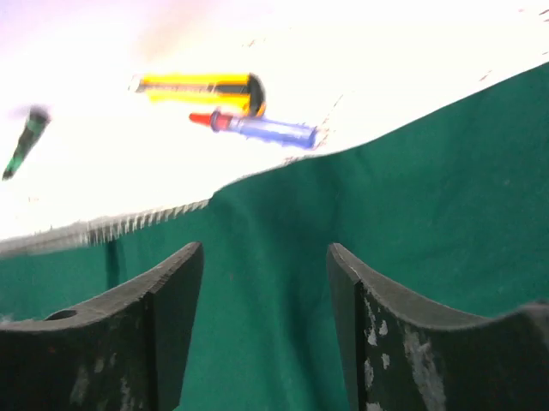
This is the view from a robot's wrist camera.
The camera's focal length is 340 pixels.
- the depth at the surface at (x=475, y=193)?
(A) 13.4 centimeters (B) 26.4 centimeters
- (B) 26.4 centimeters
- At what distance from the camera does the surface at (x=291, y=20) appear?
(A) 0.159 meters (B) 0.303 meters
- (B) 0.303 meters
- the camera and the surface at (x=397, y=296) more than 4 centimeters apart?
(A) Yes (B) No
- (A) Yes
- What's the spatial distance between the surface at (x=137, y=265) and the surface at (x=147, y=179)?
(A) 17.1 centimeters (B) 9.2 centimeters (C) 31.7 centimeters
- (B) 9.2 centimeters
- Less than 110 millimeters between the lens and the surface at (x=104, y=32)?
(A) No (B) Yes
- (A) No
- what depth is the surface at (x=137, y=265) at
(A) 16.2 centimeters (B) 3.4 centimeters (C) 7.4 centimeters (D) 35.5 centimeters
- (D) 35.5 centimeters
